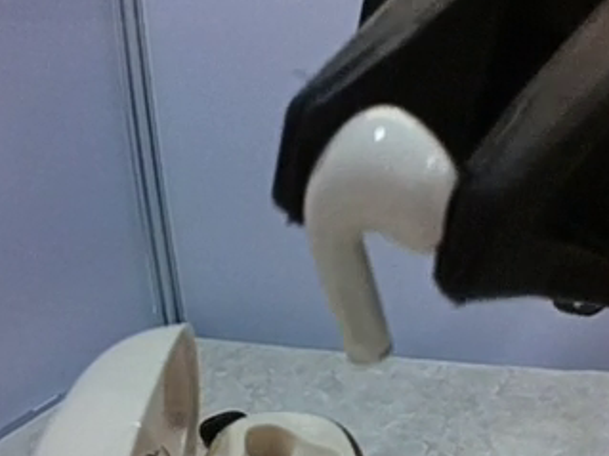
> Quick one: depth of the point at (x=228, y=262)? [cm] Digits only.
95.7
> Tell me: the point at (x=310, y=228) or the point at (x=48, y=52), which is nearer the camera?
point at (x=310, y=228)
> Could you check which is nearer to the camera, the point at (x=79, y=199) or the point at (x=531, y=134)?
point at (x=531, y=134)
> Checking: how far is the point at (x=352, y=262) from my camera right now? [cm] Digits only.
7.5
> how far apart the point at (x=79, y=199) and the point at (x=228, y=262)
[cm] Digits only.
24.0
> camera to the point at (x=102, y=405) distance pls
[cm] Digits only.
7.8
